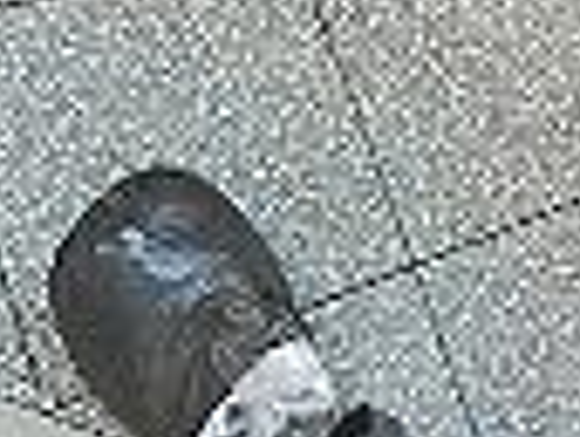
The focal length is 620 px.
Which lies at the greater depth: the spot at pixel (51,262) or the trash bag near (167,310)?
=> The spot at pixel (51,262).
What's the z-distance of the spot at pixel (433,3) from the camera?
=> Approx. 99.8 centimeters.
